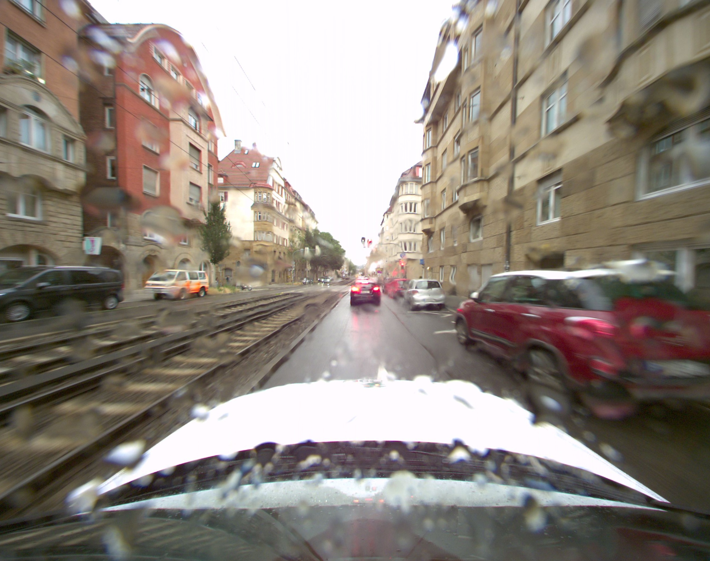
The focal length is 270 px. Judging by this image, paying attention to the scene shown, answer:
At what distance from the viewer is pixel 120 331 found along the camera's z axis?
7380mm

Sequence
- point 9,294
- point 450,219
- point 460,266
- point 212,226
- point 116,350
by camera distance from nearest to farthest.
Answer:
1. point 116,350
2. point 9,294
3. point 460,266
4. point 450,219
5. point 212,226

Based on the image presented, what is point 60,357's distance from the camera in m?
4.72

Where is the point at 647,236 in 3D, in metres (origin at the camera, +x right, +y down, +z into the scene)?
(6.87, -1.01, 6.35)

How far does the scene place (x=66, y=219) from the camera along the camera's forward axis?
14.5m

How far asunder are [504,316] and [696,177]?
634 centimetres

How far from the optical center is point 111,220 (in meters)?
18.7

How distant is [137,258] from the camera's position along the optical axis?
62.8ft

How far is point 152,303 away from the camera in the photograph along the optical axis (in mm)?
14466

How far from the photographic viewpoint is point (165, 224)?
71.8ft

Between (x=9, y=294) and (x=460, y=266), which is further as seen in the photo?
(x=460, y=266)

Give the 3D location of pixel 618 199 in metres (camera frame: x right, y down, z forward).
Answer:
(6.87, -2.09, 7.06)

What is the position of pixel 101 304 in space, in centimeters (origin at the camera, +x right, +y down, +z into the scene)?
(-1149, 112, 1182)

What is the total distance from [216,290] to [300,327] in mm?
16919

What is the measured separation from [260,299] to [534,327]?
55.8 feet

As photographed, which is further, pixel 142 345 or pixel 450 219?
pixel 450 219

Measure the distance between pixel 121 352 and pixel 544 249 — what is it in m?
12.6

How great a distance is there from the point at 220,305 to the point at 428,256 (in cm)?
1988

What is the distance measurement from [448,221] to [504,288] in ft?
59.4

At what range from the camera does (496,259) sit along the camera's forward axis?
1342 cm

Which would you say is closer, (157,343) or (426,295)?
(157,343)

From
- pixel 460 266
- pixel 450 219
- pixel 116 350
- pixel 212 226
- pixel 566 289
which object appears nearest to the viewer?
pixel 566 289

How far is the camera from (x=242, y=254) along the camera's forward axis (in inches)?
1786
